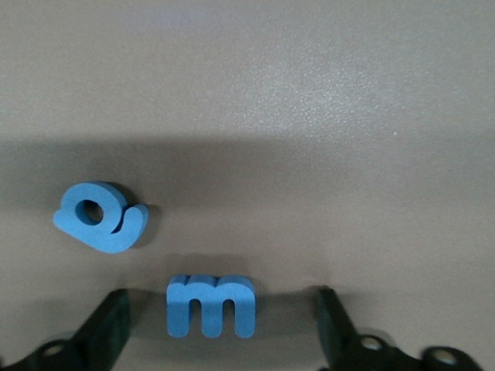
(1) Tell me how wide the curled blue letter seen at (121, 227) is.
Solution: ~3.3 centimetres.
